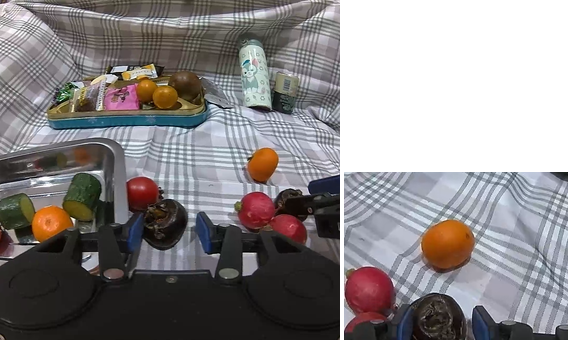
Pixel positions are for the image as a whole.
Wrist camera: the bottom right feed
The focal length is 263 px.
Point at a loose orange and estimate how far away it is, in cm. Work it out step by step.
Location: (447, 244)
Endpoints: (423, 256), (473, 234)
Span in the image = √((473 − 423)² + (256 − 234)²) = 55 px
Actual span ≈ 4.3 cm
Distance = focal length × actual span / span in the image = 263 × 4.3 / 55 = 20.6 cm
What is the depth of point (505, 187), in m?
0.268
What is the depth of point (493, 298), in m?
0.202
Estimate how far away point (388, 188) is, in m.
0.276
